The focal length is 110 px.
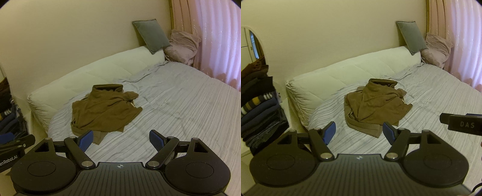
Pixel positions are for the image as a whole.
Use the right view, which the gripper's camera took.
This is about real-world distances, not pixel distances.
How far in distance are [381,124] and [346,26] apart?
2.434ft

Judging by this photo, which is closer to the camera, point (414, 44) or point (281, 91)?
point (281, 91)

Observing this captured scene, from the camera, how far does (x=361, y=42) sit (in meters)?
0.880

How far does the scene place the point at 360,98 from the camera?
0.582 m

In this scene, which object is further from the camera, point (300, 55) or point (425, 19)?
point (425, 19)

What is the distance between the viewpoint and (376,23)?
2.838 ft

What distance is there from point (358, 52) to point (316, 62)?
0.371 m

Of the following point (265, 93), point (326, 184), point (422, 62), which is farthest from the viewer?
point (422, 62)

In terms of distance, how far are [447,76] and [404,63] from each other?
53.5cm

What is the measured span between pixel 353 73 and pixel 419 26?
53.23 inches

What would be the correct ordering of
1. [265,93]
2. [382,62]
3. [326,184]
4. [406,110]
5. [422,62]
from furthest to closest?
[422,62], [382,62], [406,110], [265,93], [326,184]

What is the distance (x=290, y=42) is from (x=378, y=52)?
718 millimetres

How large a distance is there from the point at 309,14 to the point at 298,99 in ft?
1.921

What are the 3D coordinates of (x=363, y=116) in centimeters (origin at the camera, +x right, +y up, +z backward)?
(1.0, -8.8, -50.7)

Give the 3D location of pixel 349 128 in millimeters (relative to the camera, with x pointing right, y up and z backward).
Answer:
(-56, -147, -520)

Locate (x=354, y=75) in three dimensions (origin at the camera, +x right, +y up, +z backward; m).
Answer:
(-0.043, 0.154, -0.786)

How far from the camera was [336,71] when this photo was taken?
2.388ft

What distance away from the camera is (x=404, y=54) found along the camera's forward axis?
1033 mm

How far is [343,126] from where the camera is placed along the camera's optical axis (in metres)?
0.534

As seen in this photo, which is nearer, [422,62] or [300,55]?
[300,55]

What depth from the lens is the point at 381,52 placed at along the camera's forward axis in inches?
36.41

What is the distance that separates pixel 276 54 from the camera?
0.538 meters

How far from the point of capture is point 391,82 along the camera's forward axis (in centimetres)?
62.8
